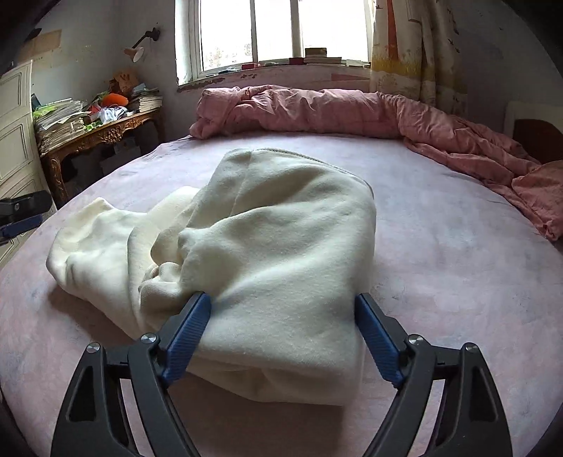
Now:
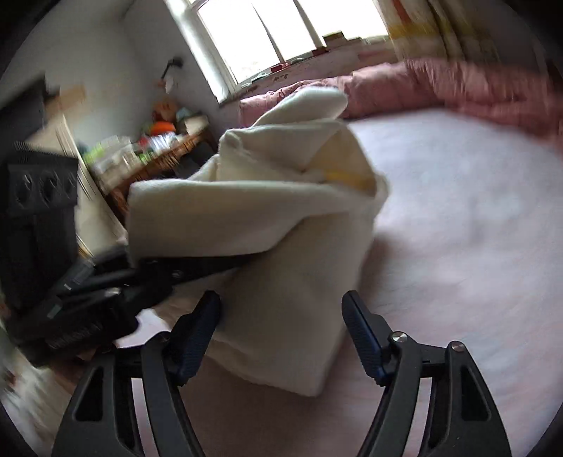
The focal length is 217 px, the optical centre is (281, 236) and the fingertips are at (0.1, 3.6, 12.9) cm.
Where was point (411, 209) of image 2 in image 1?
[381, 228]
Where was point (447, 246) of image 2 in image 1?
[418, 265]
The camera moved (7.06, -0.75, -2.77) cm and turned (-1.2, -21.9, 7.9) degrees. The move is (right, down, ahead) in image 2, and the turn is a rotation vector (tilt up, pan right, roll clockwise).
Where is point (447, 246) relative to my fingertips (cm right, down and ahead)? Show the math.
Match in image 1: (418, 265)
Lens distortion: large, but it has little effect on this depth
Without the rotation = (418, 265) rotated by (1.2, 21.9, -7.9) degrees = (585, 237)
Parallax in x = 585 − 447 = 138 px
Pixels from centre = 585 − 281 = 304 px
Depth = (focal length × move right − pixels from centre × move ahead) ÷ parallax = (217 × 7.06 − 304 × (-2.77)) ÷ 138 = (1532.02 − (-842.08)) ÷ 138 = 2374.1 ÷ 138 = 17.2 cm
Right of the camera ≈ 16.9 cm
Down from the camera ≈ 1.0 cm
Offset = (right, down, depth) − fingertips = (16.9, 1.0, 17.2) − (0.1, 3.6, 12.9) = (16.8, -2.6, 4.3) cm
Is that point where the fingertips would close? no
